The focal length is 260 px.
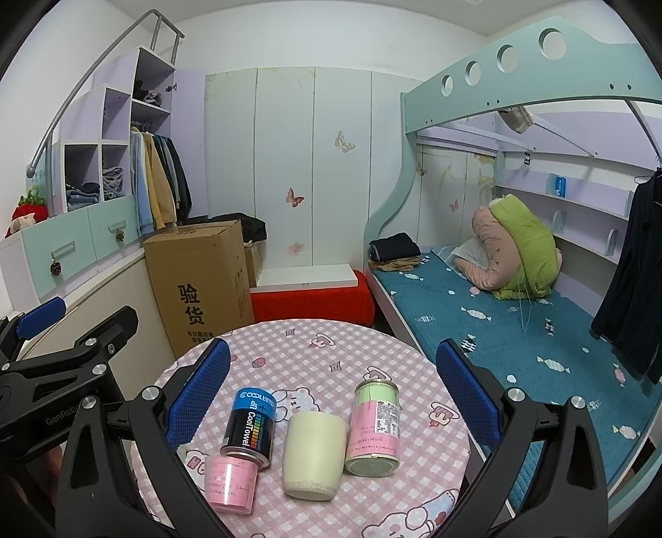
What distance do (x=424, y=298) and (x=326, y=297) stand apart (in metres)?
0.591

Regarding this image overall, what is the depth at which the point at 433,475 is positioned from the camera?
0.237 metres

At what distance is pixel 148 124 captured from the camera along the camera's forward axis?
1.220m

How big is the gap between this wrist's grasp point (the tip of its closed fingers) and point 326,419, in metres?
0.208

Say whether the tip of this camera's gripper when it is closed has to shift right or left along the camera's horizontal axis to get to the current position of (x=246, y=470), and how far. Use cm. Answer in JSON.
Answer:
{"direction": "left", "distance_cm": 9.9}

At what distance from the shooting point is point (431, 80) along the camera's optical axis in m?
1.043

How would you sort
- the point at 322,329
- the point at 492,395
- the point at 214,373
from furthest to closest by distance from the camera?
the point at 322,329, the point at 214,373, the point at 492,395

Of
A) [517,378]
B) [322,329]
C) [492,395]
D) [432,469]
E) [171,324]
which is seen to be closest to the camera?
[492,395]

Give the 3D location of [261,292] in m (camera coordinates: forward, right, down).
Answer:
(1.544, -0.429, 0.142)

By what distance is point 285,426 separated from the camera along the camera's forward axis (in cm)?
33.7

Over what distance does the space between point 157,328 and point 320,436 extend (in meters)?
1.215

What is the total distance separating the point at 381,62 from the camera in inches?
54.25

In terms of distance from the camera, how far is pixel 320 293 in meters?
1.550

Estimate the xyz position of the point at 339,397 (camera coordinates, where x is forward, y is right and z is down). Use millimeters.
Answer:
(395, 15, 218)

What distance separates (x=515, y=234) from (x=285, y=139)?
1.564m

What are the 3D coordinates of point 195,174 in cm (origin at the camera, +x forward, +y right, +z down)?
(146.7, -91.1, -64.3)

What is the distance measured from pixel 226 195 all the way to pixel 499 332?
181.1cm

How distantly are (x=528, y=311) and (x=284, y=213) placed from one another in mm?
1655

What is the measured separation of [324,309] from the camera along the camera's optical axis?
158.5cm

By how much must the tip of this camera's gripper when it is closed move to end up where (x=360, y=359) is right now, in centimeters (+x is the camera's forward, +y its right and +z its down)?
(35.7, 5.9, 14.4)

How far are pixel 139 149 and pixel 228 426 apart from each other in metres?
1.375

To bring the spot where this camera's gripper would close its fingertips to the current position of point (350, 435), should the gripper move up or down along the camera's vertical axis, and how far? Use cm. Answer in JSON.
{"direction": "down", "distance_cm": 17.5}

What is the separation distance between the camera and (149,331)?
3.290 feet

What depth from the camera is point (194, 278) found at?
105.6 centimetres

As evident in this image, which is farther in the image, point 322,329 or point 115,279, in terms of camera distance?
point 115,279

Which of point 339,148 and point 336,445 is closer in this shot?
point 336,445

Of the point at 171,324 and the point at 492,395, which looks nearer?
the point at 492,395
